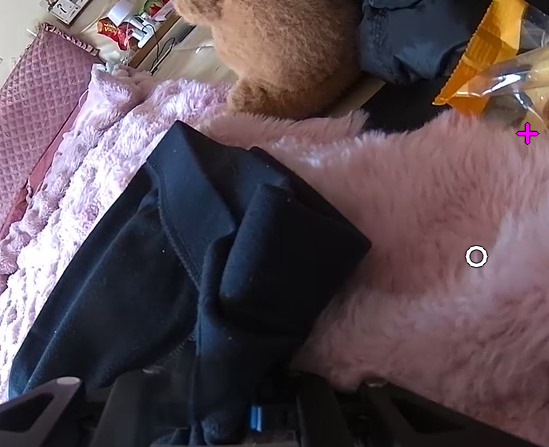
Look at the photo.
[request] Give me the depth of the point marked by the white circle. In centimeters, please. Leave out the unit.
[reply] 10.1
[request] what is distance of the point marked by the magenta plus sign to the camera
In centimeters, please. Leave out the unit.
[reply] 12.1
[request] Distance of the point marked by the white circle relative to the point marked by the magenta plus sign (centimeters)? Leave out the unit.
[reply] 5.9
